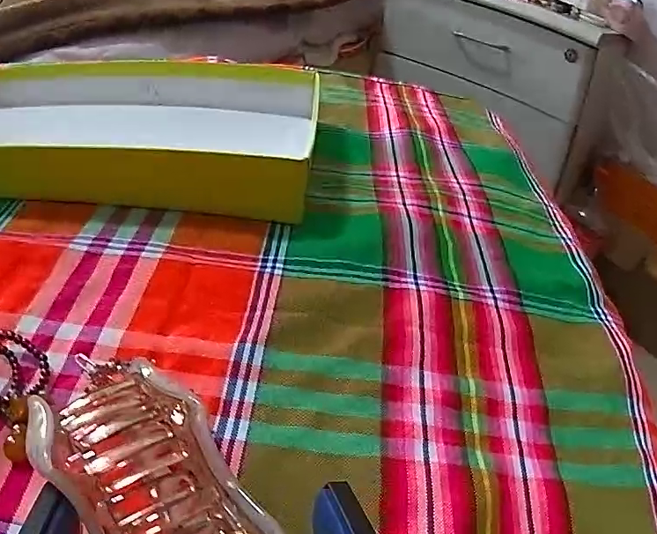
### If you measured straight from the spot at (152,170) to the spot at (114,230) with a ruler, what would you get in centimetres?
3.4

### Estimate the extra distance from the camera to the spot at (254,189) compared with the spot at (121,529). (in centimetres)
16.1

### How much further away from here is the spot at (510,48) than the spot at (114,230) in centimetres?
58.8

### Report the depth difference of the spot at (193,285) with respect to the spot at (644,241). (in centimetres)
-77.5

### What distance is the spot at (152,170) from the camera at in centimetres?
24.2

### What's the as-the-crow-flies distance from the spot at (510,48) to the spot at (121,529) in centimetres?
91.9

